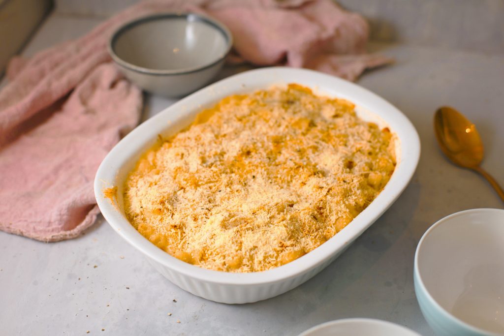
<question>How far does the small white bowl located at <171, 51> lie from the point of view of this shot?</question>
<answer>0.866 m</answer>
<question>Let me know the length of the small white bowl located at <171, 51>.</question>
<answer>0.137 m</answer>
